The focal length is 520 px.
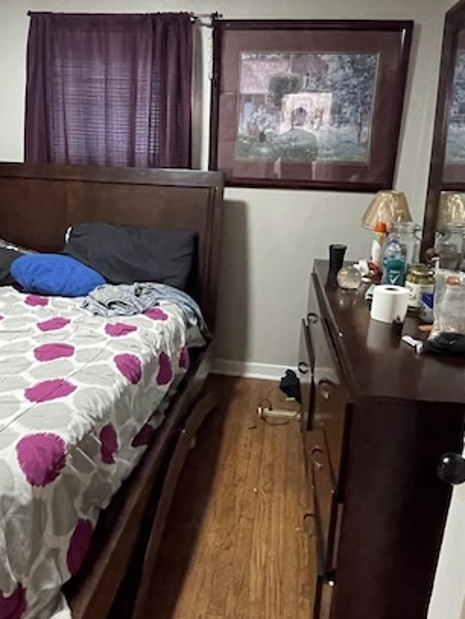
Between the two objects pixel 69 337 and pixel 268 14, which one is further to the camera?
pixel 268 14

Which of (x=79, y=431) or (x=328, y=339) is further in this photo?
(x=328, y=339)

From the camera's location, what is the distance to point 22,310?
228cm

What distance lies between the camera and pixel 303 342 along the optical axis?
2.72 meters

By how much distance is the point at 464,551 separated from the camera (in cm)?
91

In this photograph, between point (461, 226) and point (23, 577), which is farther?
point (461, 226)

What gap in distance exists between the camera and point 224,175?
2.89 metres

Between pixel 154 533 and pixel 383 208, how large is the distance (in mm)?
1554

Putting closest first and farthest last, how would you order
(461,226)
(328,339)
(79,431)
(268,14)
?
(79,431), (328,339), (461,226), (268,14)

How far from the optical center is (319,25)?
2.73 metres

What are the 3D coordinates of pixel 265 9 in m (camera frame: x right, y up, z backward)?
(0.17, 1.61, -2.77)

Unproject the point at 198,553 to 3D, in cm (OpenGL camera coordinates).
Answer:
(-13, -88, -189)

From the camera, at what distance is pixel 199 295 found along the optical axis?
117 inches

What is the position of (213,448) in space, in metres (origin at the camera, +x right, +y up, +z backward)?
(-0.10, -0.68, -2.57)

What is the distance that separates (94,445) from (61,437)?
0.15 metres

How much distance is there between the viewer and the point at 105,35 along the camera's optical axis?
9.30ft

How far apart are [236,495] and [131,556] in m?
0.76

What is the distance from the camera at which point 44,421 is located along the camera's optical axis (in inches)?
51.0

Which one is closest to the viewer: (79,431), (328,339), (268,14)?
(79,431)

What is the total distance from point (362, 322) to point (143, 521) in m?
0.94

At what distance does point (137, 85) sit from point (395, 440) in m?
2.45

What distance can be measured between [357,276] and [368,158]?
3.68ft

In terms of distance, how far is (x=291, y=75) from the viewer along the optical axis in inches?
111
